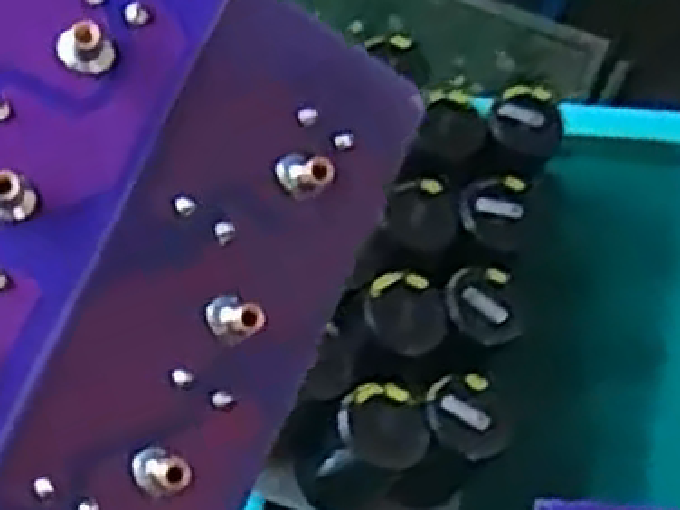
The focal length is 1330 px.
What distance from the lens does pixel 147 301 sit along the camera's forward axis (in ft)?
0.890

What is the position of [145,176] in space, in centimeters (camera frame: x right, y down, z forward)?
(-4.0, -1.6, 27.1)

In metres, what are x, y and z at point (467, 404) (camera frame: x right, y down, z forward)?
(0.047, 0.055, 0.499)

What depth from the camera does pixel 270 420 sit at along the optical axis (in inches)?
11.12

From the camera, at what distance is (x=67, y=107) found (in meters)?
0.271

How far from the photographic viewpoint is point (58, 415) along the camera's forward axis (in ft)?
0.852

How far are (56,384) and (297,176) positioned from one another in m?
0.069

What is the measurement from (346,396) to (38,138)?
0.790 feet

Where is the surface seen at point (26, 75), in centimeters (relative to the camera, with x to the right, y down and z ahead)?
(-6.5, -3.7, 27.2)

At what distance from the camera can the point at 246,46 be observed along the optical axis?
0.936 feet

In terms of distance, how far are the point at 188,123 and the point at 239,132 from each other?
0.040ft

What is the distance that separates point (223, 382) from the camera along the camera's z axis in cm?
27.7

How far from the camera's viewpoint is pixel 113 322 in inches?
10.51

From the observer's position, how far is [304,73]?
29.2cm

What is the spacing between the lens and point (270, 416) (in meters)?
0.282
